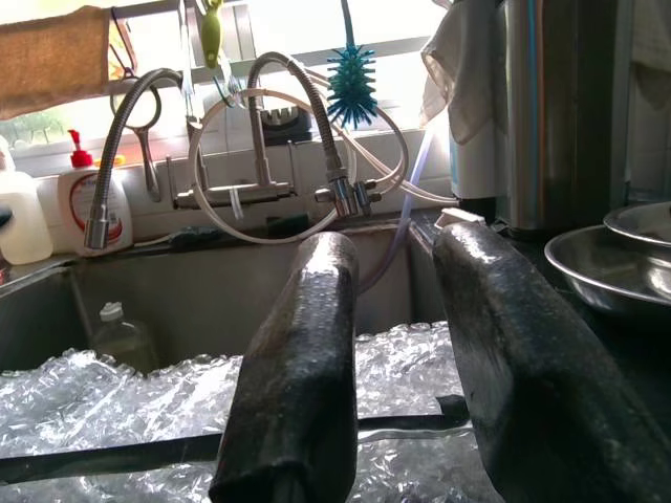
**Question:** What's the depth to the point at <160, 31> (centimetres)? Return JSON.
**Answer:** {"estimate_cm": 64.0}

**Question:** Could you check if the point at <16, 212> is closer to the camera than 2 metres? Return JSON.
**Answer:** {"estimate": true}

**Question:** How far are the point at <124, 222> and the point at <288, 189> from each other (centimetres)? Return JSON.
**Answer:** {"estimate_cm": 27.0}

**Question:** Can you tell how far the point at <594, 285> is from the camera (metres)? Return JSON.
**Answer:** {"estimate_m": 0.225}

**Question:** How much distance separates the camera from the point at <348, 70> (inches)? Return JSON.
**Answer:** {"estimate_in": 17.8}

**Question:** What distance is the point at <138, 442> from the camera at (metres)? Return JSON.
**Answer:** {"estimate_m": 0.154}

